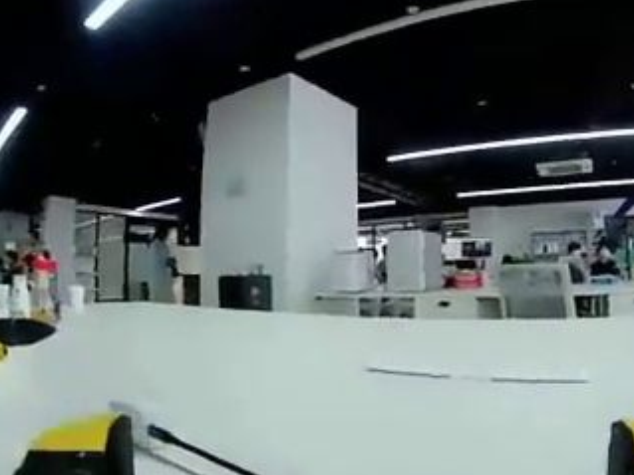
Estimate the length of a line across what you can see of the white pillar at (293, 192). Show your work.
Real span ≈ 146.6 cm
Endpoints: (201, 192), (356, 192)
Apparent span = 356 − 201 = 155 px
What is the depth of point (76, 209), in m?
5.75
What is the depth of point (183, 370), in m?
0.54
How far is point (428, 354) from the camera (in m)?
0.66
